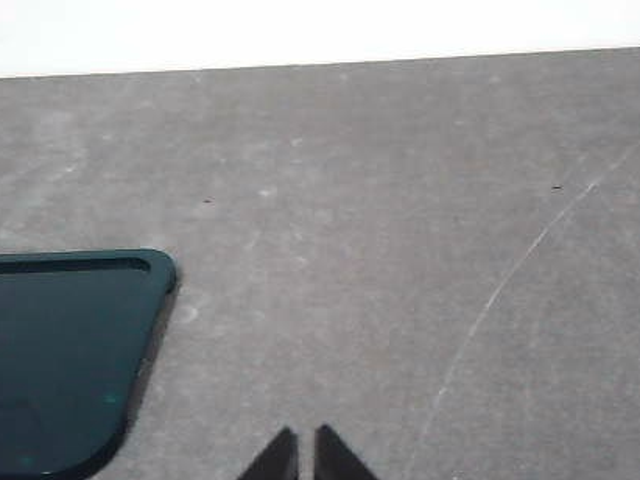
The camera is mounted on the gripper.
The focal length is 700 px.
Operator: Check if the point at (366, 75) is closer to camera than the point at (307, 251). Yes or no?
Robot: no
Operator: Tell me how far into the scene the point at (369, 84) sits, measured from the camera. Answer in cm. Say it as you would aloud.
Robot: sixty-five centimetres
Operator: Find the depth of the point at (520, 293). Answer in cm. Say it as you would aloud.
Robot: thirty-six centimetres
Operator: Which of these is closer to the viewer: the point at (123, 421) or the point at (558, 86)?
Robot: the point at (123, 421)
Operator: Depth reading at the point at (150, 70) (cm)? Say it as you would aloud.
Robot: seventy-one centimetres
